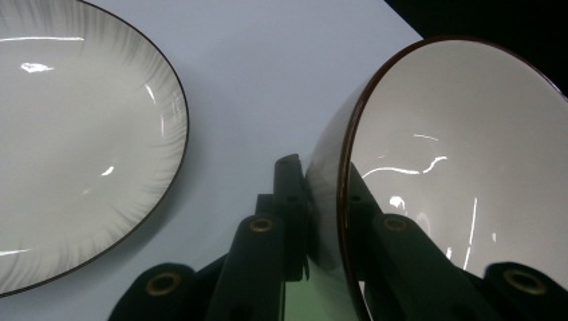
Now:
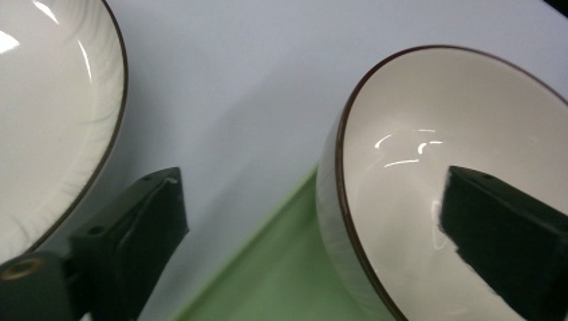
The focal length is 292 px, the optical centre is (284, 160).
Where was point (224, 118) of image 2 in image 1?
[242, 143]
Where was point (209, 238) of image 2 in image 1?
[234, 225]
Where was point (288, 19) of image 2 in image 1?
[286, 72]
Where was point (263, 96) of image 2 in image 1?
[268, 129]
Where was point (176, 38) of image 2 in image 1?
[208, 84]
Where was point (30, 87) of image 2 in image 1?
[114, 118]
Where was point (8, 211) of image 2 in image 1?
[107, 202]
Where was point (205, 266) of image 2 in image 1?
[232, 243]
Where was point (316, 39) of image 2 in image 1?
[305, 88]
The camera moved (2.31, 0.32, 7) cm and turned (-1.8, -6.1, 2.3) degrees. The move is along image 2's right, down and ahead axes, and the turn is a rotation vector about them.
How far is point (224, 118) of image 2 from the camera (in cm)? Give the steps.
Match in image 1: (242, 143)
Lens distortion: small
Corrected for the turn = (242, 143) rotated by (1.8, 6.1, -2.3) degrees = (272, 135)
Parallax in x = 272 - 224 = 48 px
Pixels from centre = 272 - 284 = -12 px
Depth = (focal length · move right - pixels from centre · move ahead) / parallax = (292 · 2.31 - (-12) · 7) / 48 = (674.52 - (-84)) / 48 = 758.52 / 48 = 15.8 cm
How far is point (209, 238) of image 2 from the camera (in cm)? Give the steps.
Match in image 1: (234, 225)
Lens distortion: small
Corrected for the turn = (234, 225) rotated by (1.8, 6.1, -2.3) degrees = (268, 216)
Parallax in x = 268 - 209 = 59 px
Pixels from centre = 268 - 284 = -16 px
Depth = (focal length · move right - pixels from centre · move ahead) / parallax = (292 · 2.31 - (-16) · 7) / 59 = (674.52 - (-112)) / 59 = 786.52 / 59 = 13.3 cm
